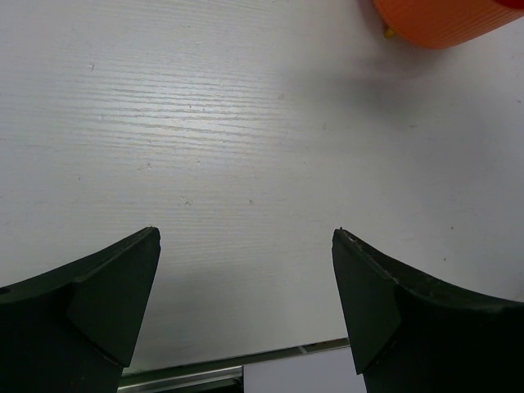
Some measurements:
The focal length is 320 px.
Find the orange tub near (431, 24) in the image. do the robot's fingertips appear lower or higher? In the image, the robot's fingertips appear lower than the orange tub near (431, 24).
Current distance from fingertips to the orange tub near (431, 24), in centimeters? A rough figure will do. 27 centimeters from the fingertips.
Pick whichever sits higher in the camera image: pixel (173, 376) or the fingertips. In the camera image, the fingertips appear higher than pixel (173, 376).
